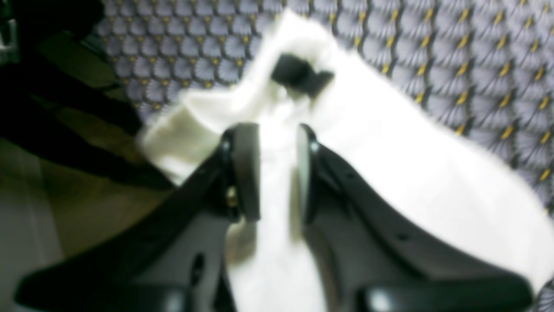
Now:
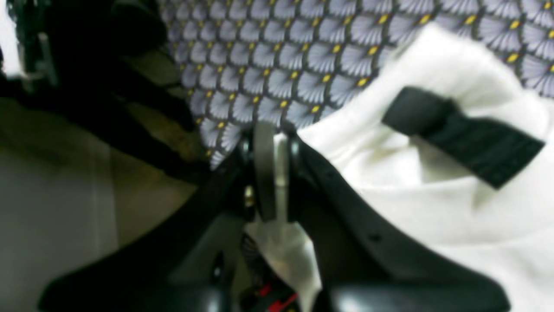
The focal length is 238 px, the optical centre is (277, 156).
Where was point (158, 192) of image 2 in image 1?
[105, 200]
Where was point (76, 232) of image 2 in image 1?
[10, 256]
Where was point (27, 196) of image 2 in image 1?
out of view
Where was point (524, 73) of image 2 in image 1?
[364, 51]
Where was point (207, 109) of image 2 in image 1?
[143, 95]
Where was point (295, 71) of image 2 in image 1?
[215, 58]
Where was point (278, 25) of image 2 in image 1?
[199, 21]
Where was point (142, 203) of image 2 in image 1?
[87, 214]
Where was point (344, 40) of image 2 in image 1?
[251, 32]
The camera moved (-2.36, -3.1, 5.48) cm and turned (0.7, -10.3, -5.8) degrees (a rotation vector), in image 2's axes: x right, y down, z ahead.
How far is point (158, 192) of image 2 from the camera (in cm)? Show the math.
Match in image 1: (105, 200)
Lens distortion: small
Without the rotation = (105, 200) rotated by (-0.7, 10.3, 5.8) degrees = (160, 185)
Disparity in y = 185 - 192 = -7 px, too small to triangulate
Depth by eye: about 125.0 cm
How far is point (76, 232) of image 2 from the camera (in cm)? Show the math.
Match in image 1: (10, 256)
Lens distortion: too large to triangulate
Depth by eye: about 117.2 cm
